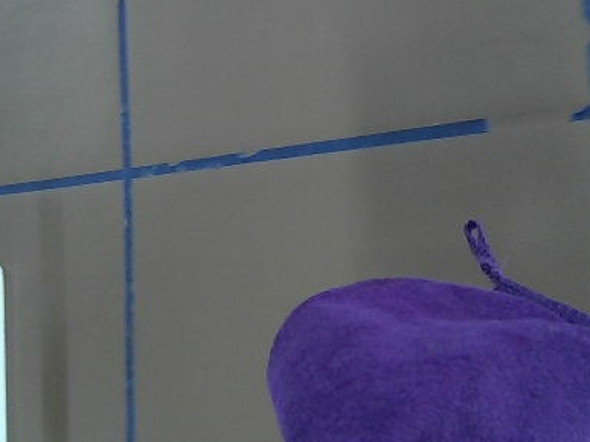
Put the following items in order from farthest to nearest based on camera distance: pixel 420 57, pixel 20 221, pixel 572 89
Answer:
pixel 20 221 > pixel 420 57 > pixel 572 89

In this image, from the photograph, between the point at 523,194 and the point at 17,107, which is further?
the point at 17,107

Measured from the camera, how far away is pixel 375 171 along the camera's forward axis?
524mm

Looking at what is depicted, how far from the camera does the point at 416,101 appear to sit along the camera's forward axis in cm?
51.1

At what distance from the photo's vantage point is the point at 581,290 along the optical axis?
17.90 inches

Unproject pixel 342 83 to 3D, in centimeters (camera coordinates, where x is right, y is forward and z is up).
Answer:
(3.6, 54.0, 10.7)

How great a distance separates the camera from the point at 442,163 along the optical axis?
0.500m

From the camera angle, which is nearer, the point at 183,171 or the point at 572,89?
the point at 572,89

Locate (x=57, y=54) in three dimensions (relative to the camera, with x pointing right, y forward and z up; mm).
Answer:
(-238, 690, 167)

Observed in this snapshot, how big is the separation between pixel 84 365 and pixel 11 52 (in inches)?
13.14

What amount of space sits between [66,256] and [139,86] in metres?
0.178

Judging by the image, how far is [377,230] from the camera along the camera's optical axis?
0.521 metres

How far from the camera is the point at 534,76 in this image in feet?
1.552

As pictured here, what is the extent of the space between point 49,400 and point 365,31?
1.463ft

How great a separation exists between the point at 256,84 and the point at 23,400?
38.4 cm

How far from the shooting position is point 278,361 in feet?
0.810

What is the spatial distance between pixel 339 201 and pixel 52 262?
1.008 ft

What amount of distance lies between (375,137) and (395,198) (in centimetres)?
4.9

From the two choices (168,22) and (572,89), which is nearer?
(572,89)

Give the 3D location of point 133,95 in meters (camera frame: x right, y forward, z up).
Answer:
(-0.149, 0.640, 0.116)

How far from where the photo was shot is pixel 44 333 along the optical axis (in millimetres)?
678

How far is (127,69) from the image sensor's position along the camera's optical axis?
645 millimetres

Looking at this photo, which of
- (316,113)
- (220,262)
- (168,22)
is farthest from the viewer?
(168,22)
